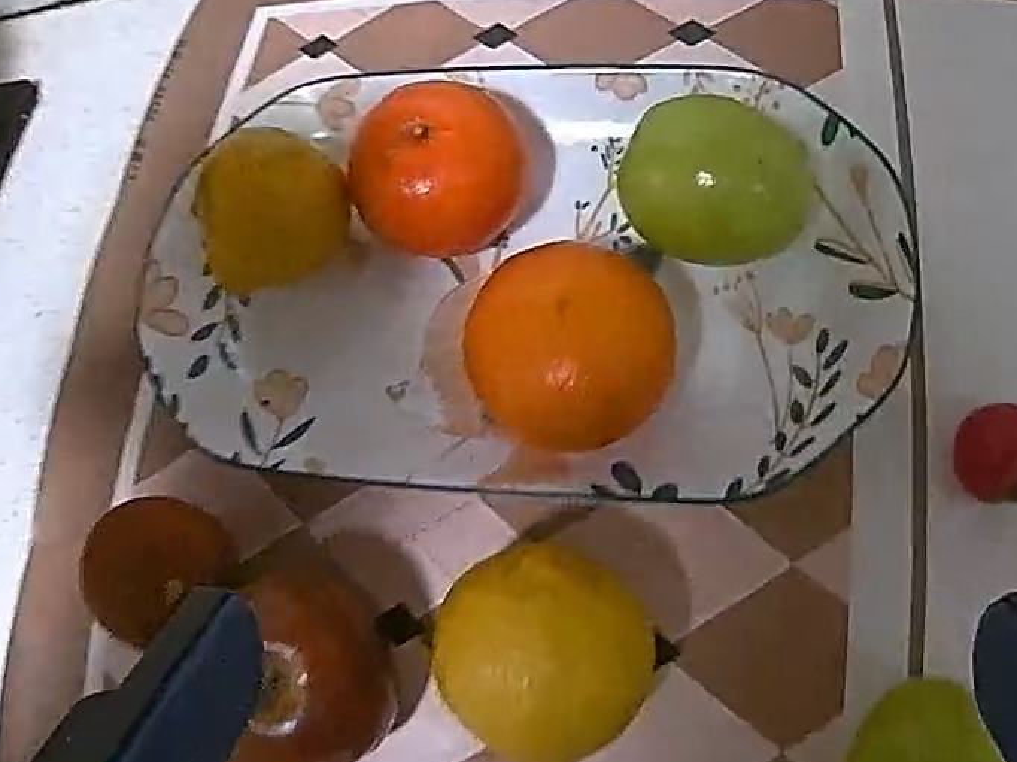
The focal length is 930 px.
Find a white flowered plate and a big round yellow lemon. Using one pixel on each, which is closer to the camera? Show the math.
White flowered plate: at (334, 375), depth: about 31.3 cm
Big round yellow lemon: at (542, 644), depth: about 22.4 cm
Depths: 22.4 < 31.3
Closer to the camera: big round yellow lemon
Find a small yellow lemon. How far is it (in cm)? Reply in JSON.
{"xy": [267, 200], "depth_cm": 28.9}
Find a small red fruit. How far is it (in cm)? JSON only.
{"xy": [996, 449], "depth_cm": 26.3}
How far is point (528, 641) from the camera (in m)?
0.225
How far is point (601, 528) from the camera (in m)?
0.291
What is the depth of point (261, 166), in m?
0.288
